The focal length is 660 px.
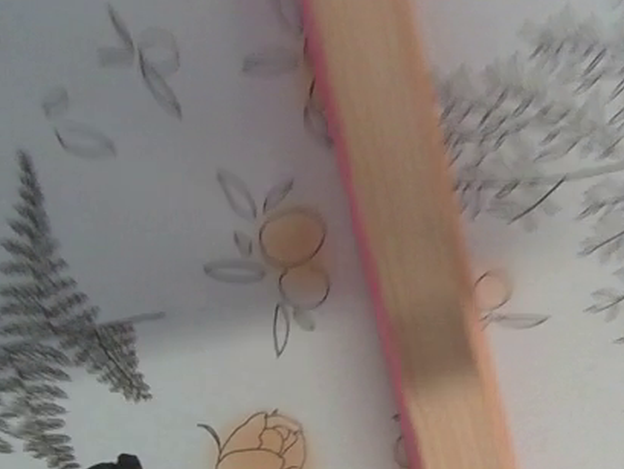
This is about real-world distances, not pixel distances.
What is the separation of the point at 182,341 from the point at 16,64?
0.057 metres

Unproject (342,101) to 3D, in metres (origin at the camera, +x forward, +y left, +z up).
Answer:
(0.126, -0.006, 0.025)

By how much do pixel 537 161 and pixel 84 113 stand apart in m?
0.089

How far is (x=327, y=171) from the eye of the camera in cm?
13.3

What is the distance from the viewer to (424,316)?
0.128 meters

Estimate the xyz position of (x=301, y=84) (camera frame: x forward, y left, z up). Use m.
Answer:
(0.132, 0.002, 0.029)

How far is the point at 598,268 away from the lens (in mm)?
137

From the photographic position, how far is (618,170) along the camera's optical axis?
0.137 metres

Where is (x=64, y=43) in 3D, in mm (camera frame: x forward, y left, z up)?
(130, 43, 34)

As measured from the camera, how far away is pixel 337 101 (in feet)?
0.414

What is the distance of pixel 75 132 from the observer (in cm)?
13.1

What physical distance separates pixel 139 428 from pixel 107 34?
2.89 inches

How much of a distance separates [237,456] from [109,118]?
6.9 centimetres

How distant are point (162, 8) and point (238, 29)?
1.4 centimetres

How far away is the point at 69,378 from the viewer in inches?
5.19

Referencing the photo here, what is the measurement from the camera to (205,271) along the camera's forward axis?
133mm

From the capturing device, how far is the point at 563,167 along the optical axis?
0.136m

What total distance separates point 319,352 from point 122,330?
0.037m
